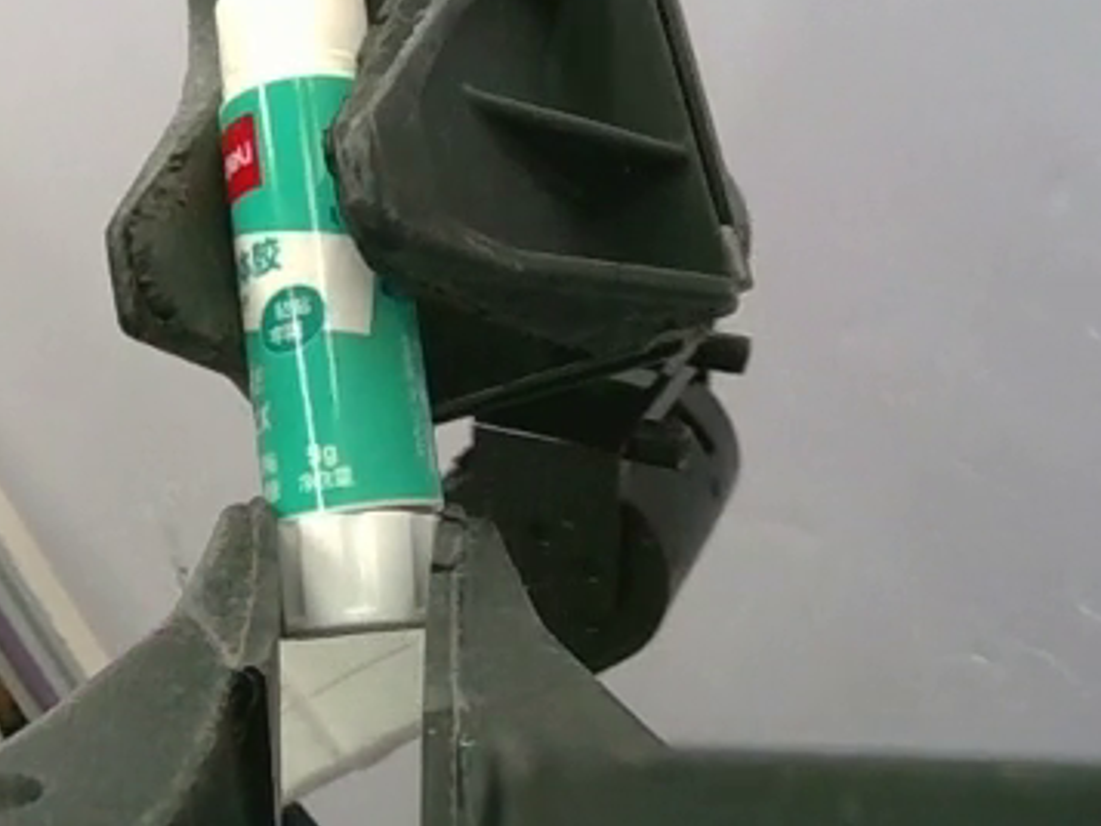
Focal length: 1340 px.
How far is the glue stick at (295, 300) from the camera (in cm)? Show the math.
Real size ≈ 1.4 cm
Edges: (240, 308), (378, 289)
Size in pixels = √((378 − 240)² + (308 − 289)²) = 139 px
Depth = focal length × real size ÷ size in pixels = 1340 × 1.4 ÷ 139 = 13.5 cm
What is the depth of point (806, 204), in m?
0.650
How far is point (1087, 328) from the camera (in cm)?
63.7
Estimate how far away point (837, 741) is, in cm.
72.6
